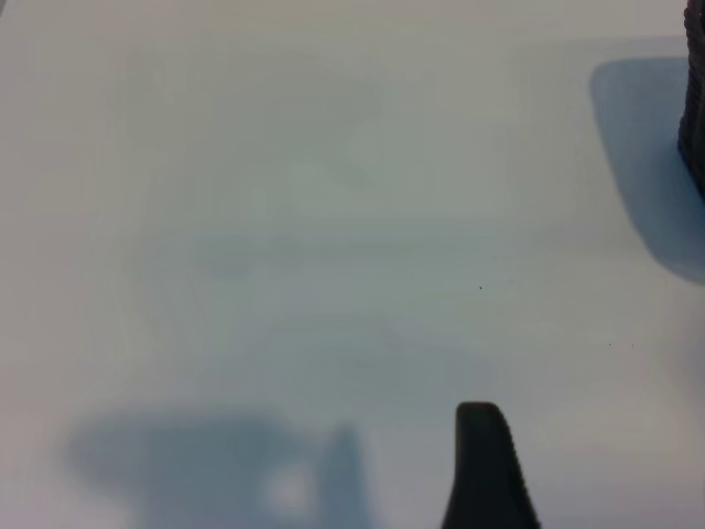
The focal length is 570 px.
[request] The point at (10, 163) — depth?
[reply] Around 29.2 centimeters
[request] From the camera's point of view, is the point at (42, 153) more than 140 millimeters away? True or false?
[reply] True
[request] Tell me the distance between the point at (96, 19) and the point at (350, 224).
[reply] Around 20.9 centimeters
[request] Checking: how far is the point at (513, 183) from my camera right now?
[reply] Around 28.8 centimeters
